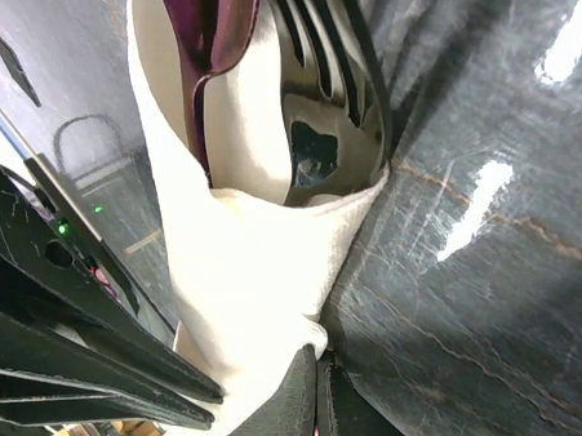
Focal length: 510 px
The lateral move that lines the hand up with the purple spoon is 1.7 centimetres to the left.
Judging by eye, the purple spoon is 8.3 centimetres from the camera.
